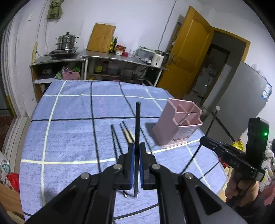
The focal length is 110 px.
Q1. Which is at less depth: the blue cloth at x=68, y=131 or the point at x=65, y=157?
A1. The point at x=65, y=157

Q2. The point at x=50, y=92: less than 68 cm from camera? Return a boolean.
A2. True

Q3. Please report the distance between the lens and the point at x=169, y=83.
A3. 168.9 cm

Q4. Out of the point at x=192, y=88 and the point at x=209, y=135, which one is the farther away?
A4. The point at x=192, y=88

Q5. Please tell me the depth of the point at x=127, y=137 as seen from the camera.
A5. 33.6 cm

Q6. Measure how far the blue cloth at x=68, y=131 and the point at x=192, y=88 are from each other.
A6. 381.6 cm

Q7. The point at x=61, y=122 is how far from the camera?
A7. 28.6 cm

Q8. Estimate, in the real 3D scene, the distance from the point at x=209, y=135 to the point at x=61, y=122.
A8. 140.8 cm

